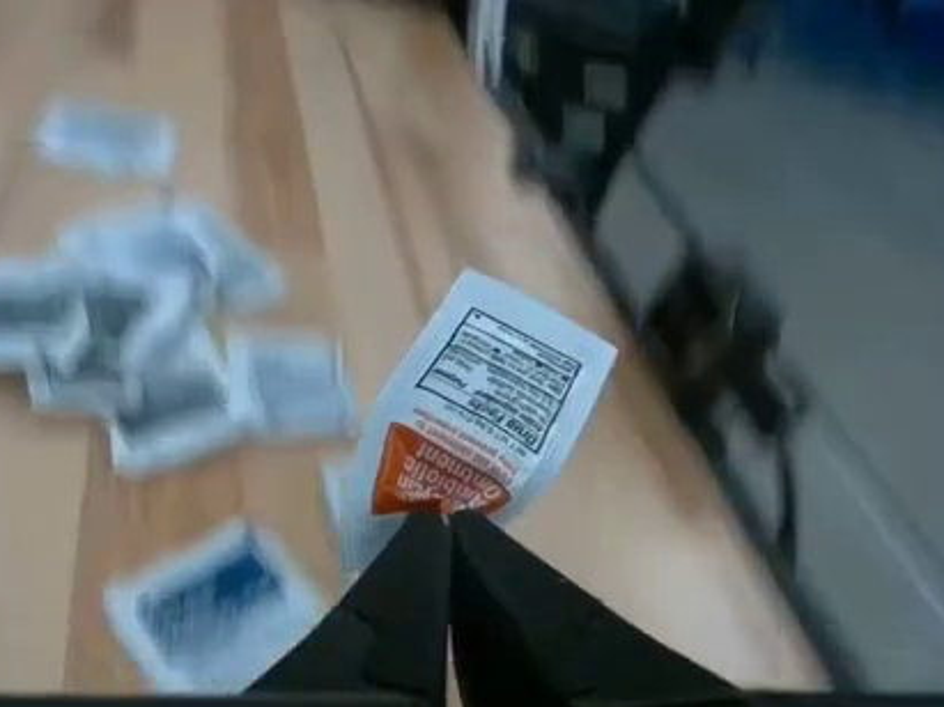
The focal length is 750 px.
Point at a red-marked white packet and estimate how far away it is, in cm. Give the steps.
Location: (481, 412)
Edges: (380, 398), (538, 493)
Apparent size = sqrt((538 - 380)^2 + (493 - 398)^2) = 184 px
Physical size ≈ 2.8 cm
Distance = focal length * physical size / apparent size = 750 * 2.8 / 184 = 11.4 cm
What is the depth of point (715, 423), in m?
0.32
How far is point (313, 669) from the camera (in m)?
0.06
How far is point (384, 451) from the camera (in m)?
0.11
